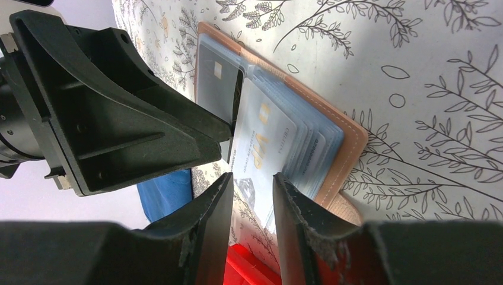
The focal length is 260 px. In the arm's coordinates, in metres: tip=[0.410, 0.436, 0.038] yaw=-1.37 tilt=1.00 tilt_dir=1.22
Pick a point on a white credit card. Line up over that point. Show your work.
White credit card: at (266, 129)
Where the gripper would land: (272, 168)
Error right in the picture ≈ -0.006 m
Error up in the picture ≈ 0.024 m
Picture right, in the arm's axes = (cos(yaw), sin(yaw)) = (cos(-1.37), sin(-1.37)) = (0.199, -0.980)
Picture up, in the arm's axes = (-sin(yaw), cos(yaw)) = (0.980, 0.199)
Move = error right × picture right + error up × picture up = -0.006 × (0.199, -0.980) + 0.024 × (0.980, 0.199) = (0.022, 0.011) m
Target = tip + move = (0.410, 0.436) + (0.022, 0.011) = (0.432, 0.447) m
Length of the move = √(0.022² + 0.011²) = 0.025 m
Lined up before moving (within 0.02 m)? 0.025 ≥ 0.02, so no
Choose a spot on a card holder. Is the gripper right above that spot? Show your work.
Card holder: at (332, 201)
Where the gripper would land: (272, 168)
Error right in the picture ≈ 0.037 m
Error up in the picture ≈ -0.009 m
Picture right, in the arm's axes = (cos(yaw), sin(yaw)) = (cos(-1.37), sin(-1.37)) = (0.199, -0.980)
Picture up, in the arm's axes = (-sin(yaw), cos(yaw)) = (0.980, 0.199)
Move = error right × picture right + error up × picture up = 0.037 × (0.199, -0.980) + (-0.009) × (0.980, 0.199) = (-0.001, -0.038) m
Target = tip + move = (0.410, 0.436) + (-0.001, -0.038) = (0.409, 0.398) m
Length of the move = √((-0.001)² + (-0.038)²) = 0.038 m
Lined up (within 0.02 m)? 0.038 ≥ 0.02, so no
